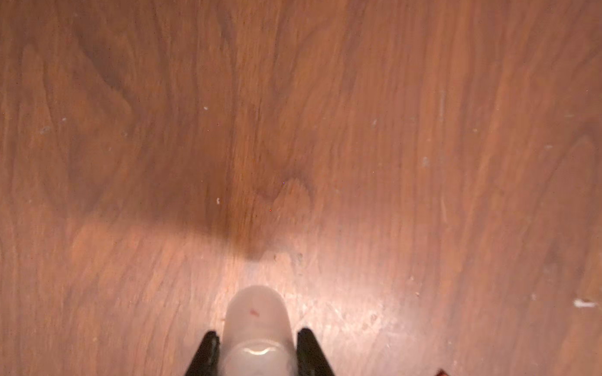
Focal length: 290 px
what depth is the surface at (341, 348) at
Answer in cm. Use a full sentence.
Measured from the camera, the surface at (341, 348) is 15.8cm away.
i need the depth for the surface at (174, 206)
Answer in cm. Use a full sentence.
The camera is separated from the surface at (174, 206) by 13.1cm.
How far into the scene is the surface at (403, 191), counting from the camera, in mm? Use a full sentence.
The surface at (403, 191) sits 149mm from the camera.
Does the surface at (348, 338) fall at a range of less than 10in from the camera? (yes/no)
Yes
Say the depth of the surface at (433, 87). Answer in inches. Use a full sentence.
The depth of the surface at (433, 87) is 5.6in.
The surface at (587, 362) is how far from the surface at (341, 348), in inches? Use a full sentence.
Measured in 3D, the distance from the surface at (341, 348) to the surface at (587, 362) is 5.2in.
